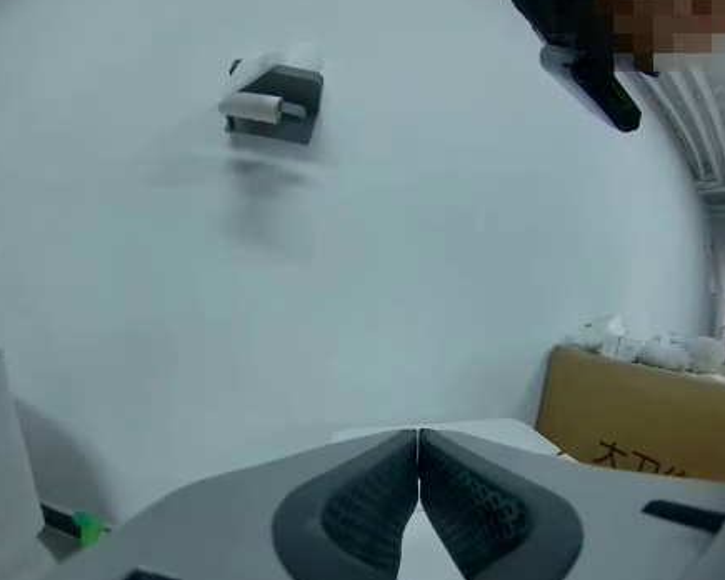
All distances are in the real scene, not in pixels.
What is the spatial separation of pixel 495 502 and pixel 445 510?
0.03 metres

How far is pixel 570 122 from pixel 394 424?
1146 mm

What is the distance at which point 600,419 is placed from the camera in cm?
40.6

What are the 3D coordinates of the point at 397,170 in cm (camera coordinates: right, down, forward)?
(6.9, -26.4, 52.9)

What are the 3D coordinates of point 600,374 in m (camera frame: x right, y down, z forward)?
(0.592, 0.211, 0.437)

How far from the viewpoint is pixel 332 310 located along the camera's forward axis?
0.51 metres

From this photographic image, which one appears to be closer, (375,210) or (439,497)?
(439,497)

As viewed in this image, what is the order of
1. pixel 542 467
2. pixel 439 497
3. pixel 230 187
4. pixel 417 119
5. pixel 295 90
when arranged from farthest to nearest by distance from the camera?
pixel 417 119 → pixel 230 187 → pixel 295 90 → pixel 439 497 → pixel 542 467

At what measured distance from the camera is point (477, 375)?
1.857ft

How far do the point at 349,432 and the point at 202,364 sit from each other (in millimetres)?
317

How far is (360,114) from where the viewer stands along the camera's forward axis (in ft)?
1.69

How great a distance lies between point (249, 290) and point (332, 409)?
0.29m

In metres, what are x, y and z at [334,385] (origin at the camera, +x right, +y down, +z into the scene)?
(-0.063, 0.198, 0.510)

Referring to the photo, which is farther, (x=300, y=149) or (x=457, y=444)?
(x=300, y=149)

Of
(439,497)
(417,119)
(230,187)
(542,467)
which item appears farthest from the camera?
(417,119)

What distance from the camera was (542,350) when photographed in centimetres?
60.4

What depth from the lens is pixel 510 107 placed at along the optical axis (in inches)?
22.77

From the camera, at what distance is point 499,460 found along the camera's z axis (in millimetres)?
65

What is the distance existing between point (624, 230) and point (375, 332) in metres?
1.08

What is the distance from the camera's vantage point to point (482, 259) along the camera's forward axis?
56.4 centimetres

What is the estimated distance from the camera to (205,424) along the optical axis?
46.5 centimetres

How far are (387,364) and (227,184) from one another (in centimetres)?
49.3
